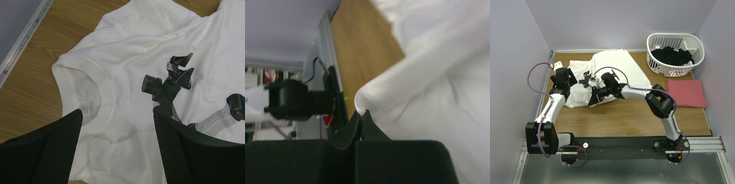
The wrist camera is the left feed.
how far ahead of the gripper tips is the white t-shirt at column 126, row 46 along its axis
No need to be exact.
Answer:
About 191 mm
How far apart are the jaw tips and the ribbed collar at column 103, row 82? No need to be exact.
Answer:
About 150 mm
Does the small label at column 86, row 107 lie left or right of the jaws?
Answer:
Left
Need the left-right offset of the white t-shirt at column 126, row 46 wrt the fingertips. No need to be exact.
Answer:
Right 13 mm
